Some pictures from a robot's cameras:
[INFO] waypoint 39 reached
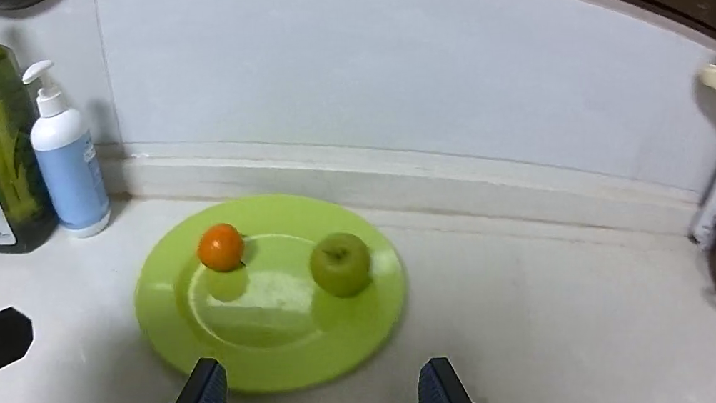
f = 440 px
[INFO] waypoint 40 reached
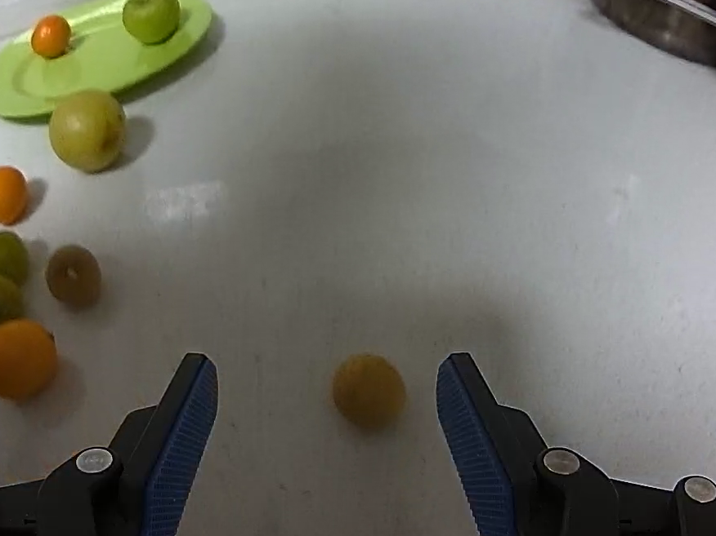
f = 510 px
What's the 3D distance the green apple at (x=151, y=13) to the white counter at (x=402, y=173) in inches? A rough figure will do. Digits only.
10
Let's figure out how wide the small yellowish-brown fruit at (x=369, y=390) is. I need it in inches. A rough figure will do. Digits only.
1
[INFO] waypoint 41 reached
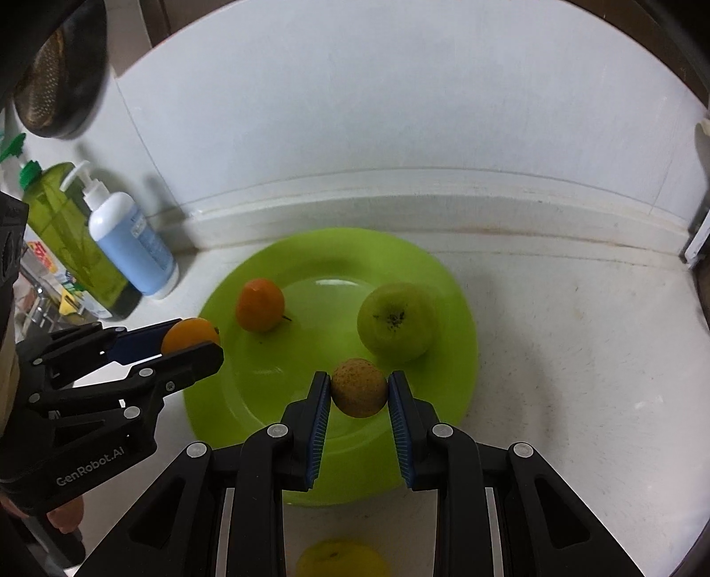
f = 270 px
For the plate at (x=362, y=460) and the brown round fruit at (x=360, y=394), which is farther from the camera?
plate
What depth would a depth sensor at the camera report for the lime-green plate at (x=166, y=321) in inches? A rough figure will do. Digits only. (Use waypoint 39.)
13
